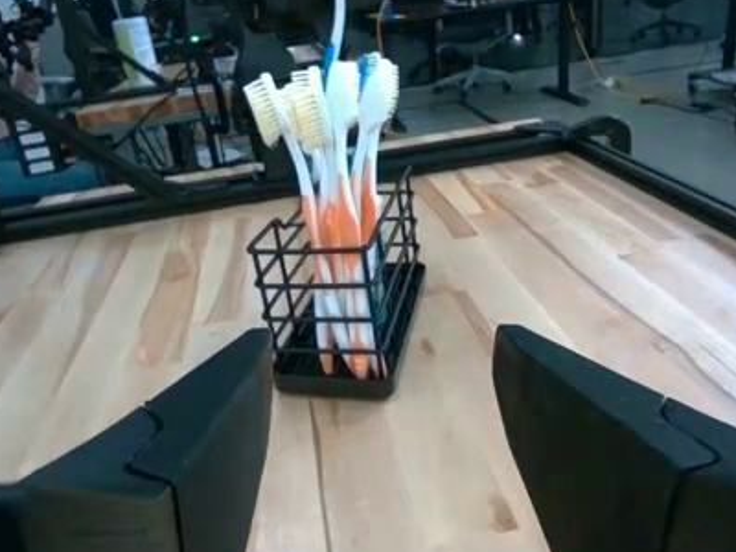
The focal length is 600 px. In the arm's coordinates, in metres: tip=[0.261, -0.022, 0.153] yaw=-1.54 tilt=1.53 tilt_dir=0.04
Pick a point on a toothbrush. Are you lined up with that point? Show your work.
Toothbrush: at (264, 96)
Going straight down, the gripper lands: below the picture
Error right in the picture ≈ -0.044 m
Error up in the picture ≈ 0.210 m
Picture right, in the arm's axes = (cos(yaw), sin(yaw)) = (cos(-1.54), sin(-1.54)) = (0.031, -1.000)
Picture up, in the arm's axes = (-sin(yaw), cos(yaw)) = (1.000, 0.031)
Move = error right · picture right + error up · picture up = -0.044 · (0.031, -1.000) + 0.210 · (1.000, 0.031) = (0.209, 0.051) m
New position = tip + move = (0.261, -0.022) + (0.209, 0.051) = (0.470, 0.029) m
Length of the move = √(0.209² + 0.051²) = 0.215 m
Lined up (within 0.02 m)? 0.215 ≥ 0.02, so no
